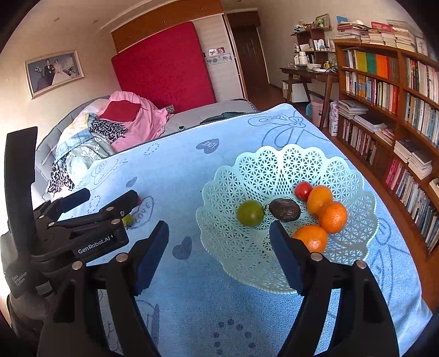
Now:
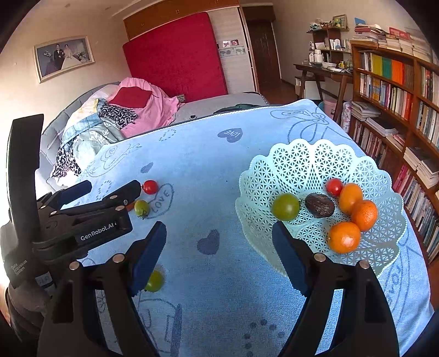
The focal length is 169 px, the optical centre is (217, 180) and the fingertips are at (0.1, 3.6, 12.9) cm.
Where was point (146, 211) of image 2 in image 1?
[130, 222]
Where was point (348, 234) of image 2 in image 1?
[312, 237]
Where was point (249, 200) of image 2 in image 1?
[213, 208]
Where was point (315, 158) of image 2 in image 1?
[284, 163]
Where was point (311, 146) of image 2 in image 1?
[278, 152]
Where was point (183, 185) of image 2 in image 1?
[162, 197]
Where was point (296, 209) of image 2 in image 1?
[259, 215]
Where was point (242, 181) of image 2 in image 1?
[205, 191]
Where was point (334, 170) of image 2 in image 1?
[303, 174]
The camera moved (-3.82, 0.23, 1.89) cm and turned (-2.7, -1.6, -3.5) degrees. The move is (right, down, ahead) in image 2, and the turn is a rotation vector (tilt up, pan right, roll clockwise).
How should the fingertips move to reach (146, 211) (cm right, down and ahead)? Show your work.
In image 1: (130, 222)
Lens distortion: too large to triangulate
Depth ~ 26.2 cm
Right of the camera ~ -11.8 cm
Down from the camera ~ 5.2 cm
From the fingertips = (right, down, depth) - fingertips = (-11.8, 5.2, 26.2) - (0.1, 3.6, 12.9) = (-11.9, 1.6, 13.3) cm
If I closed now, would that point be between the fingertips? no
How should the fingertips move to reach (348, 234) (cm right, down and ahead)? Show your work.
In image 1: (312, 237)
Lens distortion: too large to triangulate
Depth ~ 13.1 cm
Right of the camera ~ 13.8 cm
Down from the camera ~ 5.7 cm
From the fingertips = (right, down, depth) - fingertips = (13.8, 5.7, 13.1) - (0.1, 3.6, 12.9) = (13.7, 2.1, 0.2) cm
If I closed now, would that point be between the fingertips? no
